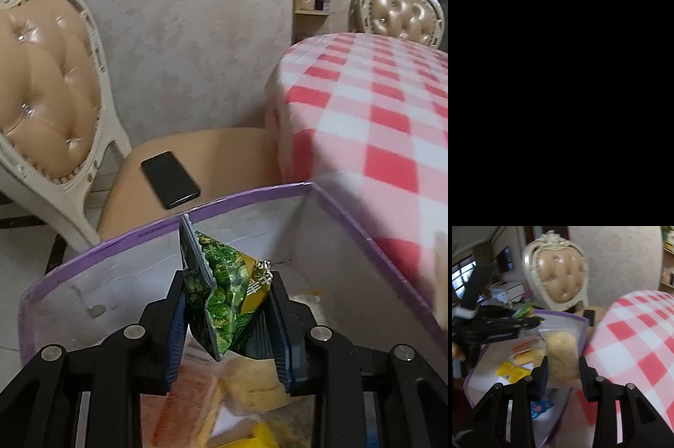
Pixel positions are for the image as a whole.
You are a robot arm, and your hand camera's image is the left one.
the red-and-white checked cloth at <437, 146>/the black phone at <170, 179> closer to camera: red-and-white checked cloth
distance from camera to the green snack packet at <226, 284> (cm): 10
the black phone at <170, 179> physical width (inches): 3
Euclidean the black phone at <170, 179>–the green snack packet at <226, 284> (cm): 50
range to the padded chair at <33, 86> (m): 0.33
